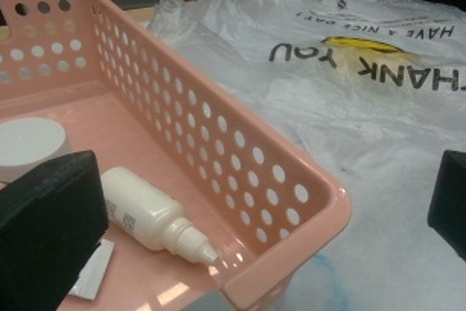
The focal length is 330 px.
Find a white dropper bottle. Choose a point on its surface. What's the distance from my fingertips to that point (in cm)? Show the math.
Where the fingertips would meet: pixel (266, 169), depth: about 10.8 cm
White dropper bottle: pixel (145, 211), depth: about 17.9 cm
Ahead = object depth - fingertip depth = 17.9 - 10.8 = 7.1 cm
Right of the fingertips: about -6.2 cm
Down from the fingertips: about 2.0 cm
Straight-line distance = sqrt(ahead^2 + right^2 + down^2) = sqrt(7.1^2 + (-6.2)^2 + 2.0^2) = 9.6 cm
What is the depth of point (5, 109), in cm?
26.7
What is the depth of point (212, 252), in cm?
17.7
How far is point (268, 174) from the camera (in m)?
0.162
